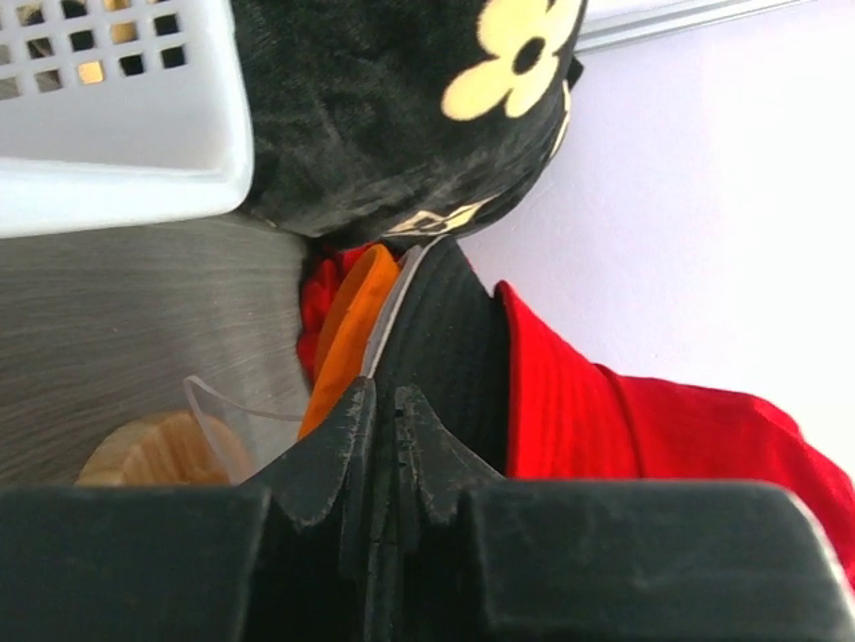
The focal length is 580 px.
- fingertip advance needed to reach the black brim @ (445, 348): 2.3 cm
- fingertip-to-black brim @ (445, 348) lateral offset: 1.9 cm right
